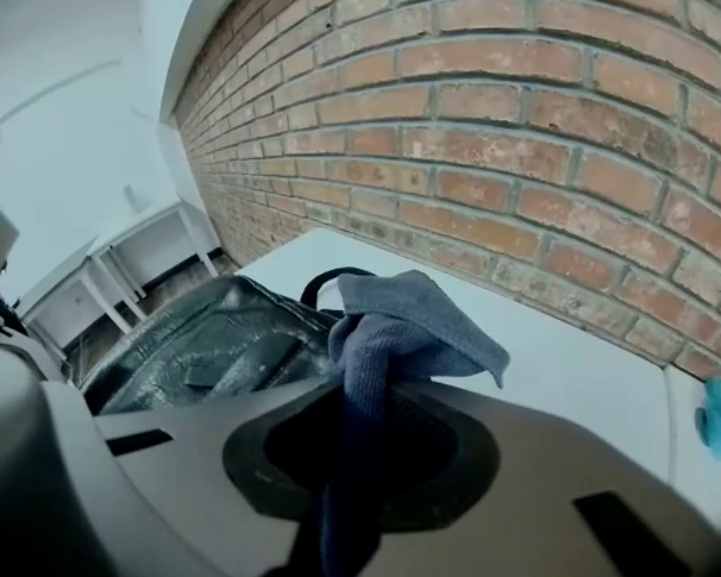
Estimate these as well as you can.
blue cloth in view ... 1
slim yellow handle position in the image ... slim yellow handle not found
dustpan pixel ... not visible
